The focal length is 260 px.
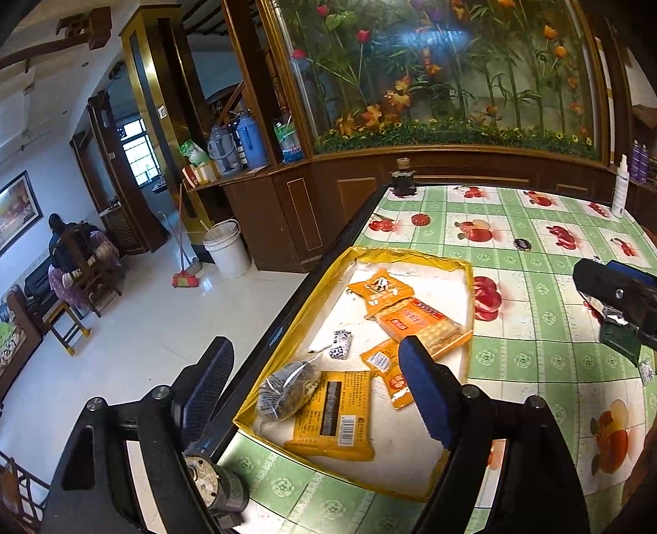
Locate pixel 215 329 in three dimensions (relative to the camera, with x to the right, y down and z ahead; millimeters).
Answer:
(-710, 394, 1474)

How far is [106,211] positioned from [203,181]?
3.01 m

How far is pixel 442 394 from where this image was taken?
7.2 centimetres

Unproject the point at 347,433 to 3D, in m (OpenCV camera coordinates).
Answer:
(0.018, 0.144, 0.190)

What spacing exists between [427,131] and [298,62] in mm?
803

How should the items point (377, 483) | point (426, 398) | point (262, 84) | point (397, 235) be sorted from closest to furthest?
point (426, 398)
point (377, 483)
point (397, 235)
point (262, 84)

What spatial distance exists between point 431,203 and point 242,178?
1.22m

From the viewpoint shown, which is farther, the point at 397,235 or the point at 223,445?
the point at 397,235

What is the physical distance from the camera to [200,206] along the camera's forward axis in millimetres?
1839

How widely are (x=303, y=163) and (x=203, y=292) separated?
48.92 inches

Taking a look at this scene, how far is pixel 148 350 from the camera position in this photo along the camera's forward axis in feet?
4.66

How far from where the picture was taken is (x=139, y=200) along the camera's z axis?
273.3cm

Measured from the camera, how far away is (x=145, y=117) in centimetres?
147.9

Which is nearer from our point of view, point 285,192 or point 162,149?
point 285,192

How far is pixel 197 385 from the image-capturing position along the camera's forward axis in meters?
0.07

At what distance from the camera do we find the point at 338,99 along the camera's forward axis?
46.80 inches

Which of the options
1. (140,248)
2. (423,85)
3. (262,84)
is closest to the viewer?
(423,85)

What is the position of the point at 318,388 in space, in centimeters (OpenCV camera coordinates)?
(-0.8, 11.8, 23.3)

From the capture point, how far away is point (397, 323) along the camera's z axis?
264 mm

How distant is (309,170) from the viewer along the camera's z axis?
56.15 inches

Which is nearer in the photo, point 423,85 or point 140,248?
point 423,85

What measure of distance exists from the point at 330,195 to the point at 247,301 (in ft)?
2.83

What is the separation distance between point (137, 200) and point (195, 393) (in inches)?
148.66
